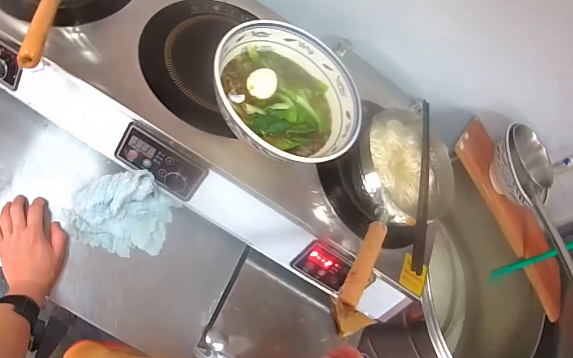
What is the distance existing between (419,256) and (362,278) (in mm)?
130

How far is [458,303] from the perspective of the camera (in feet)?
4.415

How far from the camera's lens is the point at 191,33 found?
25.39 inches

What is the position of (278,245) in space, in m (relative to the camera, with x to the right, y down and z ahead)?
(-0.013, 0.115, 0.700)

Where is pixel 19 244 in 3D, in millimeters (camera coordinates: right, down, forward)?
(-370, 94, 472)

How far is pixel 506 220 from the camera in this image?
3.382 feet

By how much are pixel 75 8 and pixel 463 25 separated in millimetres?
935

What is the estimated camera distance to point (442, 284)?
4.213 ft

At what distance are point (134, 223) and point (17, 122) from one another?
0.914ft

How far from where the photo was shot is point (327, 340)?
0.727 meters

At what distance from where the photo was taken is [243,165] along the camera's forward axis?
63.4 centimetres

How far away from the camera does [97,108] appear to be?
0.546 metres

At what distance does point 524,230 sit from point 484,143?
0.307 meters

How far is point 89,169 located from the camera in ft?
1.972

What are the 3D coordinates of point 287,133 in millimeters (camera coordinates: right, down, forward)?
(2, -65, 574)

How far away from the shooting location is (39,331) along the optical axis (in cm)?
42.2
